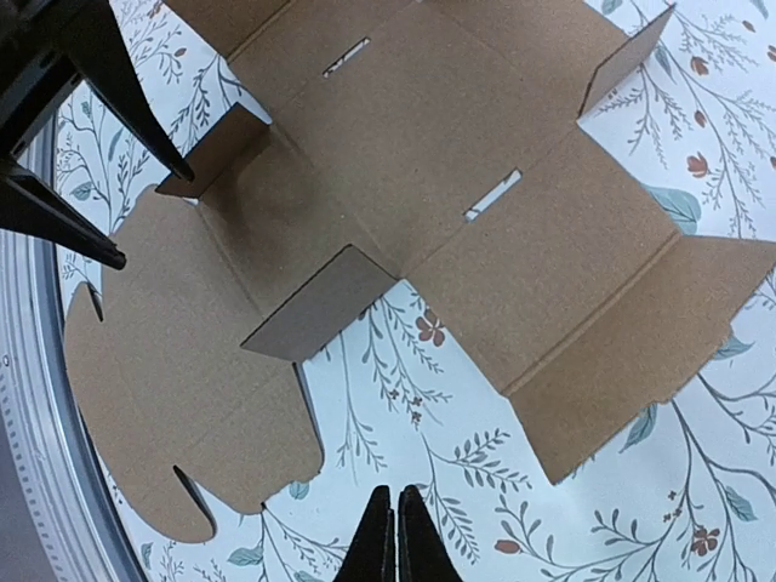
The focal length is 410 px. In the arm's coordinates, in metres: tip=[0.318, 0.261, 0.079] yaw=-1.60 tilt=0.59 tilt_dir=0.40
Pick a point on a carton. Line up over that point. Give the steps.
Carton: pixel (570, 285)
Spot straight below the gripper: (440, 433)
Gap right in the image: about 0.053 m
Gap up in the image: about 0.058 m
Image right, in the arm's axes = (cos(yaw), sin(yaw)) = (cos(-1.60), sin(-1.60)) = (-0.029, -1.000)
Image up, in the arm's axes = (-sin(yaw), cos(yaw)) = (1.000, -0.029)
Move = gap right * image right + gap up * image up = 0.053 * (-0.029, -1.000) + 0.058 * (1.000, -0.029) = (0.056, -0.055) m
Goal = tip + move = (0.318, 0.261) + (0.056, -0.055) = (0.374, 0.206) m
Length of the move = sqrt(0.056^2 + (-0.055)^2) = 0.078 m
Lined up before moving (within 0.02 m)? 0.078 >= 0.02, so no
